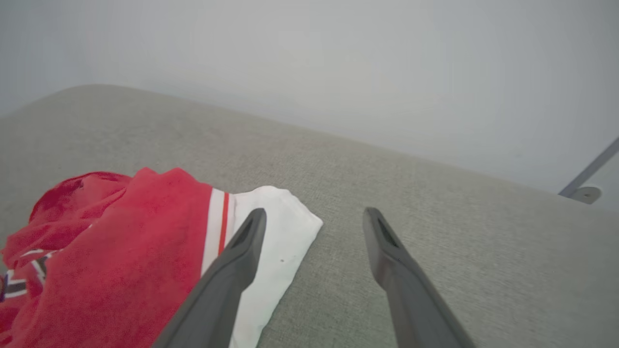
In the actual world, the spot at pixel (331, 207) is how far from the spot at pixel (219, 93)? No need to be exact.
Around 41 cm, point to point.
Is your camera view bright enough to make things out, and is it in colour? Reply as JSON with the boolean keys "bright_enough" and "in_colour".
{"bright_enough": true, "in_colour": true}
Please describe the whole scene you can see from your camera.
A crumpled piece of red and white fabric lies on the left side of a plain grey-green surface. Two dark gripper fingers reach in from the bottom of the view, and a pale, plain background rises behind the surface. At the right edge there is a grey bar with a rounded piece beside it.
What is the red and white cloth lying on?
A grey-green surface
